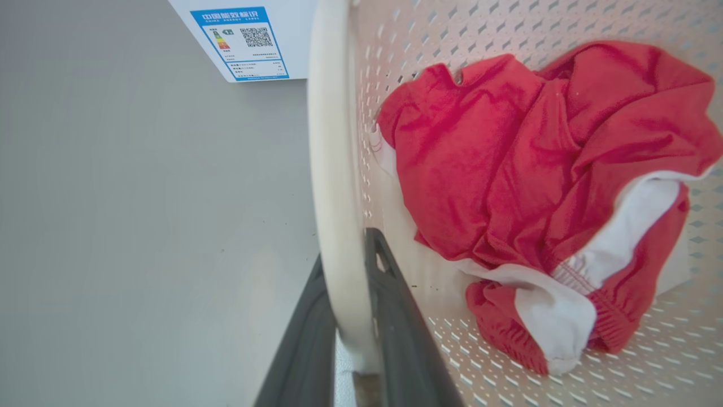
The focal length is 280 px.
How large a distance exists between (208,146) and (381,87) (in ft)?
0.537

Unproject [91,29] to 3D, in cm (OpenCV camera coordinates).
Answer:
(-26.3, -18.1, 25.6)

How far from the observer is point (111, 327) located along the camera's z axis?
0.236 m

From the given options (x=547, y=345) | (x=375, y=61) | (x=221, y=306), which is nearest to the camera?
(x=547, y=345)

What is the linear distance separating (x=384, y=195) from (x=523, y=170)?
0.094 metres

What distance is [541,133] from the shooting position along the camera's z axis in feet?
0.591

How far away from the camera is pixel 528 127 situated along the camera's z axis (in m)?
0.180

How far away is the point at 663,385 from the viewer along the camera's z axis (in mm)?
132

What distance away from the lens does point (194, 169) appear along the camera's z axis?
0.247 metres

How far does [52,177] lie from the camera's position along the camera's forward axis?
9.63 inches

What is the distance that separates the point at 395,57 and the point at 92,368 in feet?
1.173

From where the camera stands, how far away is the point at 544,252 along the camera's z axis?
173mm

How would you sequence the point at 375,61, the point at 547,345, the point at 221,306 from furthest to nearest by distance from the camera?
the point at 221,306
the point at 375,61
the point at 547,345

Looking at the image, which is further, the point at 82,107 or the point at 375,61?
the point at 82,107

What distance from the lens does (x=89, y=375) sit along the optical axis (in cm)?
23.3

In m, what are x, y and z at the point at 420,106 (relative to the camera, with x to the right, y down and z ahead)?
(0.043, -0.077, 0.198)

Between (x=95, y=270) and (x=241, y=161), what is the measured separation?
16.3cm

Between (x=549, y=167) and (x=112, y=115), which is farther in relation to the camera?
(x=112, y=115)

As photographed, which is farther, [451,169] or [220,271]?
[220,271]

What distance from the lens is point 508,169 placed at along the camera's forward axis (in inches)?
7.16

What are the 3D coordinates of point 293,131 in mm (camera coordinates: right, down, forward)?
(-59, -73, 245)

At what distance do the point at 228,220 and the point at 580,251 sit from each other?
26.0 centimetres

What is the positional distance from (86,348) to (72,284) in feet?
0.193
